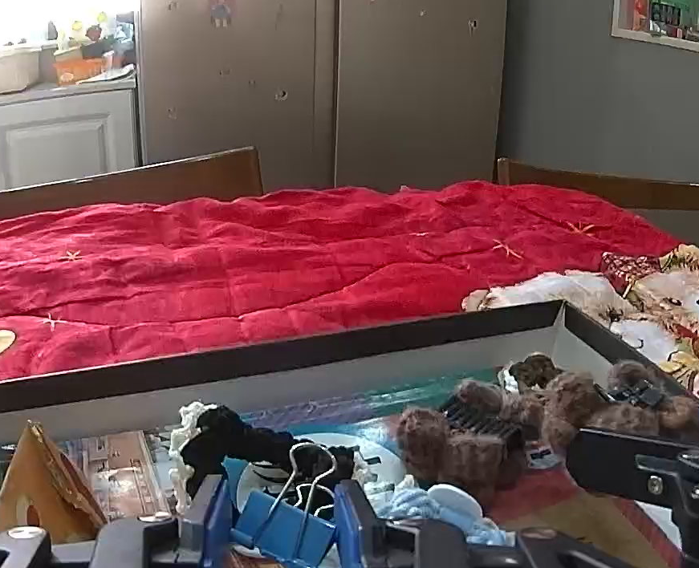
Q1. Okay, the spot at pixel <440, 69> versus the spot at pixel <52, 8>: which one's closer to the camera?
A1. spot at pixel <440, 69>

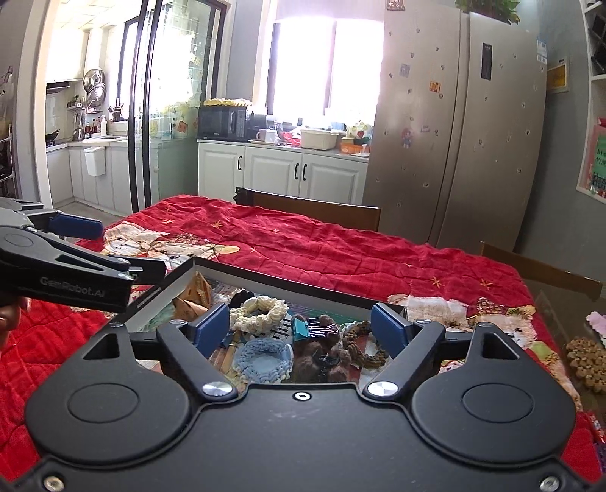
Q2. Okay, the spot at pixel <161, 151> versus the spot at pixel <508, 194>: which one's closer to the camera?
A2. spot at pixel <508, 194>

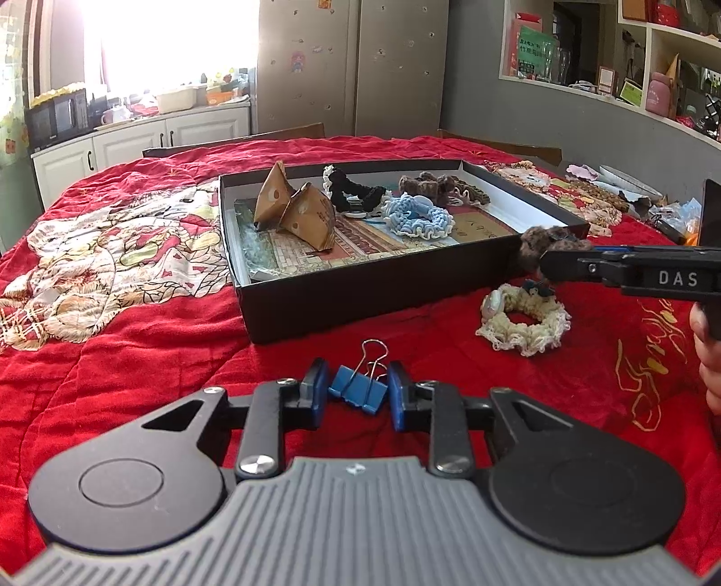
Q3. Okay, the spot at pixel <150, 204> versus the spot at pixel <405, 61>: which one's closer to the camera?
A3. spot at pixel <150, 204>

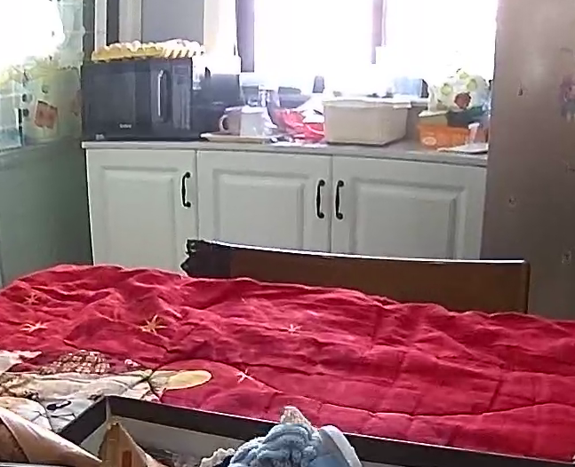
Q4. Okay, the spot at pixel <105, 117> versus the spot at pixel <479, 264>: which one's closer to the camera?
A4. spot at pixel <479, 264>

